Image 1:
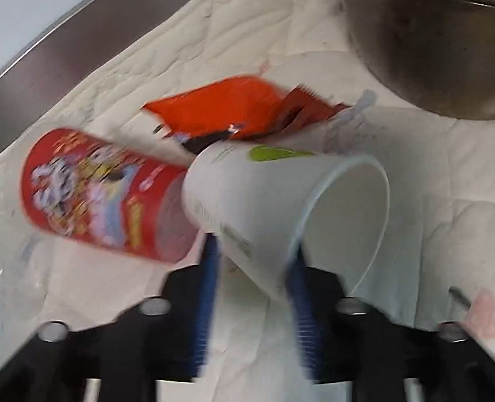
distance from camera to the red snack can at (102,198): 17 cm.
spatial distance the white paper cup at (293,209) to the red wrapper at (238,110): 7 cm.
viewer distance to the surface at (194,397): 16 cm.
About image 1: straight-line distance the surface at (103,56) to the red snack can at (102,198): 16 cm.
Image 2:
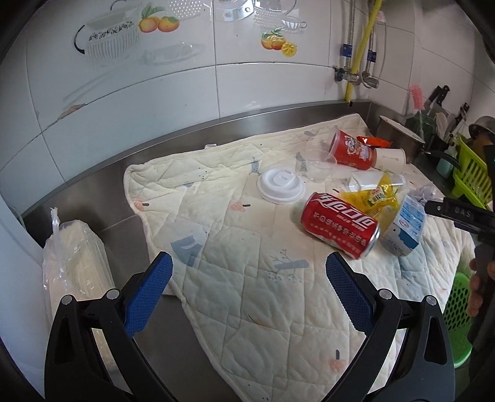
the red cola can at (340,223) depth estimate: 23 cm.
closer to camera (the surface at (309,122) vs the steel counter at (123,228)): The steel counter at (123,228).
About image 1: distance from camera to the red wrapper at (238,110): 16 cm.
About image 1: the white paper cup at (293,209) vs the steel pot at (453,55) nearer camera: The white paper cup.
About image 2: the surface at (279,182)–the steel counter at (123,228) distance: 31 cm.
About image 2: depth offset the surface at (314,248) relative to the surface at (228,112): -8 cm.
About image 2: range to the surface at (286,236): 28 cm.
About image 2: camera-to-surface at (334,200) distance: 25 cm.
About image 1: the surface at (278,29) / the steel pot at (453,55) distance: 18 cm.
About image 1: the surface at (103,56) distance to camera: 25 cm.
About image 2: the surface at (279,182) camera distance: 35 cm.
